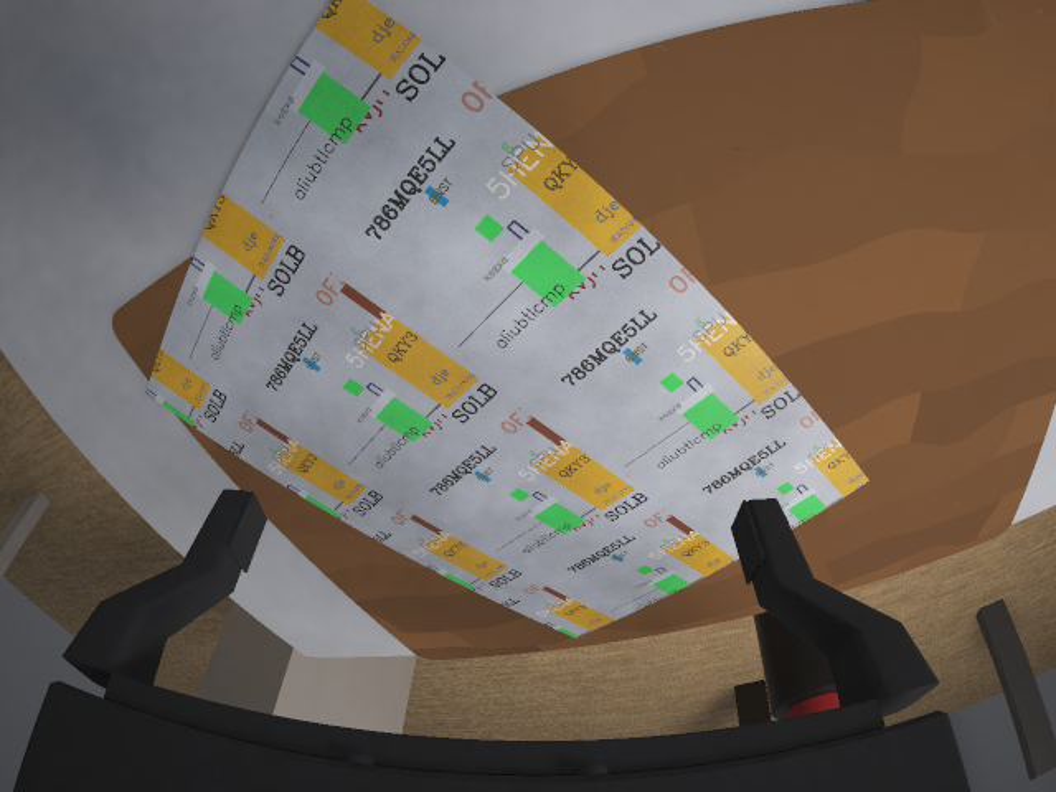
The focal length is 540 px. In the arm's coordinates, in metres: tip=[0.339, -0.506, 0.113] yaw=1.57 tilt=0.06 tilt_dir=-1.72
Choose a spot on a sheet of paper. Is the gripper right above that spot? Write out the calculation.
Sheet of paper: pixel (476, 345)
Spot straight below the gripper: (523, 306)
Offset right in the image ≈ -0.017 m
Offset up in the image ≈ -0.017 m
Image right, in the arm's axes = (cos(yaw), sin(yaw)) = (cos(1.57), sin(1.57)) = (0.001, 1.000)
Image up, in the arm's axes = (-sin(yaw), cos(yaw)) = (-1.000, 0.001)
Move = offset right · image right + offset up · image up = -0.017 · (0.001, 1.000) + (-0.017) · (-1.000, 0.001) = (0.017, -0.017) m
Goal = tip + move = (0.339, -0.506) + (0.017, -0.017) = (0.356, -0.523) m
Length of the move = √(0.017² + (-0.017)²) = 0.024 m
Lined up (within 0.02 m)? 0.024 ≥ 0.02, so no
